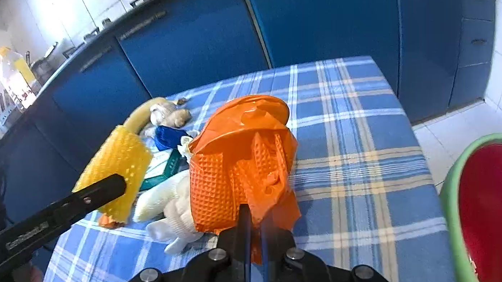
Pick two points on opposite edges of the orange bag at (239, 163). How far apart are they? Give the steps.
Real span ≈ 6.5 cm
Edges: (189, 166), (292, 161)
Apparent span = √((292 − 189)² + (166 − 161)²) = 103 px
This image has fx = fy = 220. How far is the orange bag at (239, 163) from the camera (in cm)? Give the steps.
Distance from the camera = focal length × real span / apparent span = 220 × 6.5 / 103 = 13.9 cm
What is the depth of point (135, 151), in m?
0.17
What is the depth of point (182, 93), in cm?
47.1
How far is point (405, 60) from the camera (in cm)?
60.6
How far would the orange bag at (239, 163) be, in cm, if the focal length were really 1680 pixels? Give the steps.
Distance from the camera = focal length × real span / apparent span = 1680 × 6.5 / 103 = 106.0 cm
